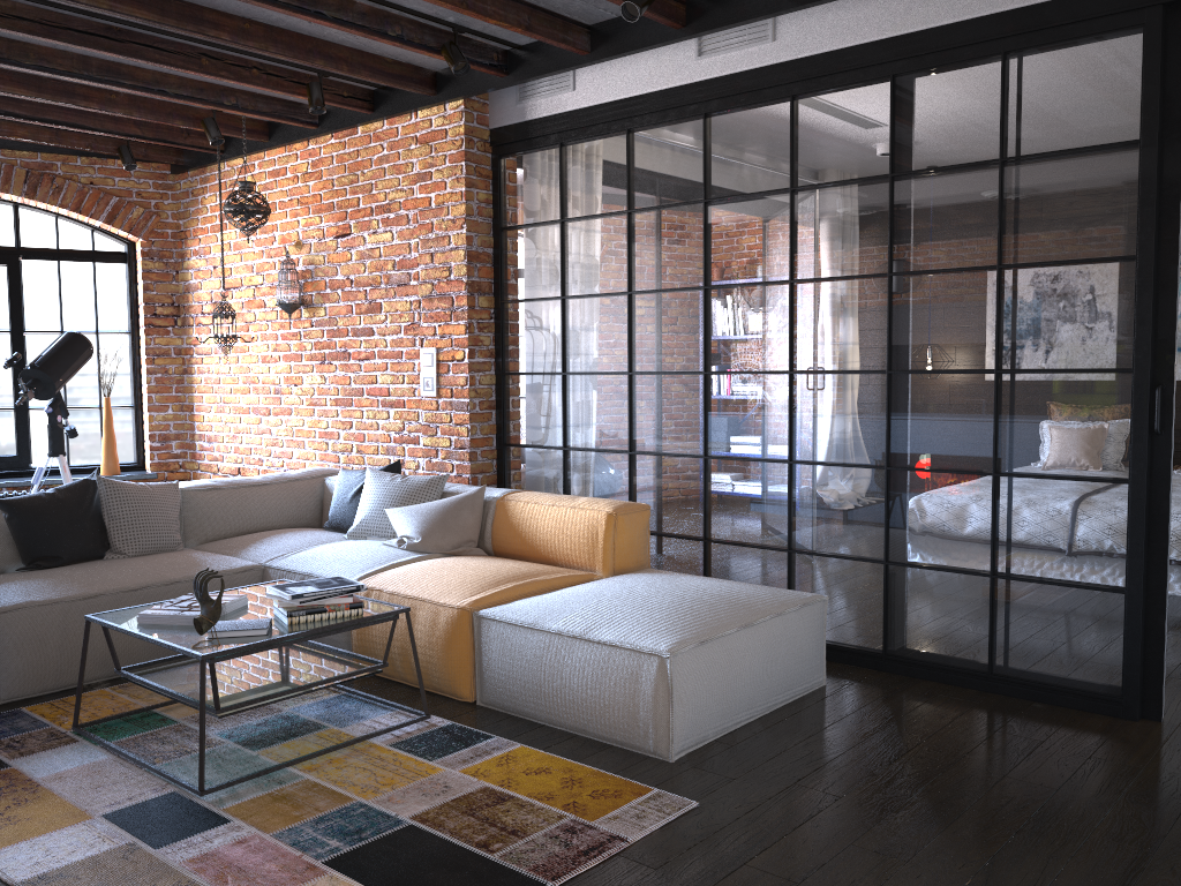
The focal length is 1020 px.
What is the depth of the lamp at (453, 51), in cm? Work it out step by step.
Opposite edges: (446, 41), (463, 75)
Real size ≈ 16.6 cm
Size in pixels = √((463 − 446)² + (75 − 41)²) = 38 px
Distance = focal length × real size / size in pixels = 1020 × 16.6 / 38 = 445.6 cm
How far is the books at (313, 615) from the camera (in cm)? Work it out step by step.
Opposite edges: (273, 618), (363, 614)
Real size ≈ 29.8 cm
Size in pixels = √((363 − 273)² + (618 − 614)²) = 90 px
Distance = focal length × real size / size in pixels = 1020 × 29.8 / 90 = 337.7 cm
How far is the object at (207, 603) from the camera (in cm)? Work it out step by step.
Opposite edges: (205, 568), (204, 634)
Real size ≈ 19.3 cm
Size in pixels = √((205 − 204)² + (634 − 568)²) = 66 px
Distance = focal length × real size / size in pixels = 1020 × 19.3 / 66 = 298.3 cm
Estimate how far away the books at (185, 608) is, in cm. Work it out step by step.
Opposite edges: (137, 621), (247, 598)
Real size ≈ 37.6 cm
Size in pixels = √((247 − 137)² + (621 − 598)²) = 112 px
Distance = focal length × real size / size in pixels = 1020 × 37.6 / 112 = 342.4 cm
